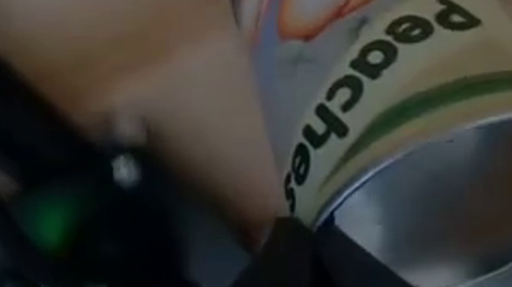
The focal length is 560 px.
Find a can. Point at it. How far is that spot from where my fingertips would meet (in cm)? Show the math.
Where the fingertips would meet: pixel (316, 252), depth ~ 11.0 cm
Can: pixel (485, 184), depth ~ 13.4 cm
Forward = object depth - fingertip depth = 13.4 - 11.0 = 2.4 cm
Right of the fingertips ~ 4.3 cm
Down from the fingertips ~ -1.2 cm
Straight-line distance = sqrt(forward**2 + right**2 + down**2) = sqrt(2.4**2 + 4.3**2 + (-1.2)**2) = 5.1 cm
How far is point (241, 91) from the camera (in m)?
0.202
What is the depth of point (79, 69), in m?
0.183
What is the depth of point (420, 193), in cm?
13.4
